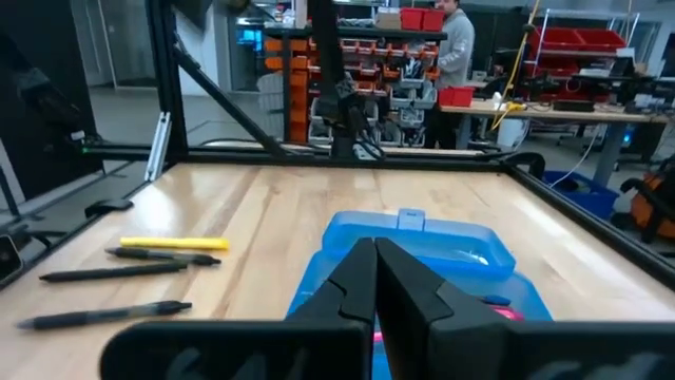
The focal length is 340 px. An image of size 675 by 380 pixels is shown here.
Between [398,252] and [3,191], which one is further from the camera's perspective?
[3,191]

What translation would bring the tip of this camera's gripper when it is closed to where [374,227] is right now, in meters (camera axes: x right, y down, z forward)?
(0.040, 0.032, 0.377)

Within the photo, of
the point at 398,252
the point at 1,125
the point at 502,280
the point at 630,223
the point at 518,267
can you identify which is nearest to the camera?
the point at 398,252

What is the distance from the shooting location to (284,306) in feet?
1.128

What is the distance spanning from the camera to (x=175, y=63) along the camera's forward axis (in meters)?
0.681

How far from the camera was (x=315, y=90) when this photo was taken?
8.514ft

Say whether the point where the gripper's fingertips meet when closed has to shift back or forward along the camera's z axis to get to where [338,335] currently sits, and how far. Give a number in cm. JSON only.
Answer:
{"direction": "back", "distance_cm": 7.5}

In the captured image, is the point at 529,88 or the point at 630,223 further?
the point at 529,88

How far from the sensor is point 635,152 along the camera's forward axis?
3523mm

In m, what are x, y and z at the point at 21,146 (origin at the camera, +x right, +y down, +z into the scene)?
(-2.135, -0.307, 2.275)

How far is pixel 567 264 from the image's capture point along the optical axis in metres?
0.442

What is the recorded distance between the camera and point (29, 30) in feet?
7.470

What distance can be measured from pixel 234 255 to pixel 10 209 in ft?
8.874

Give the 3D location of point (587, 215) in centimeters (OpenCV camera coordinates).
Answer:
(40.3, 3.9, 54.9)

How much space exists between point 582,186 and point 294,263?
9.982ft

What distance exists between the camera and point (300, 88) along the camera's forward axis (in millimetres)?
2643

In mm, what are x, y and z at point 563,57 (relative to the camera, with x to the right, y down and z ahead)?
(2337, -1399, 3525)

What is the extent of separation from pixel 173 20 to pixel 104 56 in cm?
468.4

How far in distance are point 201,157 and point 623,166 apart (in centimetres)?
437.2

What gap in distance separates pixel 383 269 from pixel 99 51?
5.415 meters

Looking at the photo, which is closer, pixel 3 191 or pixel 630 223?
pixel 3 191

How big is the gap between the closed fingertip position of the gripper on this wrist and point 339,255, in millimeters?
278

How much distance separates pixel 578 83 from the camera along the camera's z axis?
3333 mm

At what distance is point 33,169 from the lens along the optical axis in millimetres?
2369

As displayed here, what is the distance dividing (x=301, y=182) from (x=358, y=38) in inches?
74.90

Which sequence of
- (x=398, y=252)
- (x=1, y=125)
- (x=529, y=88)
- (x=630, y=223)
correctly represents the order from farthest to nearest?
(x=529, y=88) > (x=630, y=223) > (x=1, y=125) > (x=398, y=252)

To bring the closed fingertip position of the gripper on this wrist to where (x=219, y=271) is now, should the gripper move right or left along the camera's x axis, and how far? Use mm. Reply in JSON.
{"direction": "left", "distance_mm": 147}
